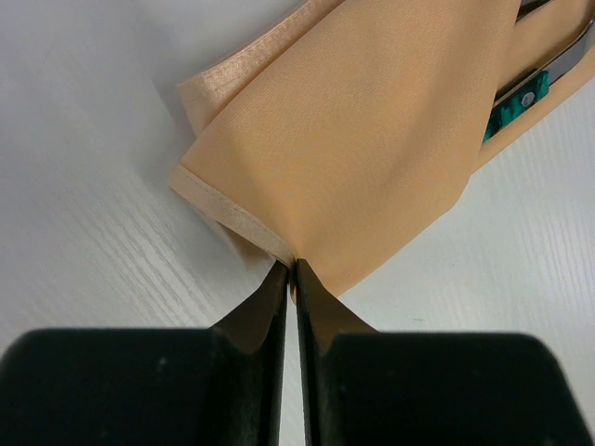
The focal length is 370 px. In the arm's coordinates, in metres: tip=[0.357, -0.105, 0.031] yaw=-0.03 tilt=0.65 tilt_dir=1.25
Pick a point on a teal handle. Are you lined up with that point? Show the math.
Teal handle: at (510, 111)
Going straight down, the gripper lands at: (281, 253)
Offset right in the image ≈ 0.098 m
Offset up in the image ≈ 0.064 m
Image right, in the arm's axes = (cos(yaw), sin(yaw)) = (cos(-0.03), sin(-0.03)) = (1.000, -0.030)
Image up, in the arm's axes = (-sin(yaw), cos(yaw)) = (0.030, 1.000)
Move = offset right × image right + offset up × image up = 0.098 × (1.000, -0.030) + 0.064 × (0.030, 1.000) = (0.100, 0.061) m
New position = tip + move = (0.357, -0.105) + (0.100, 0.061) = (0.457, -0.044) m
Distance to move = √(0.100² + 0.061²) = 0.117 m
Lined up (within 0.02 m)? 0.117 ≥ 0.02, so no
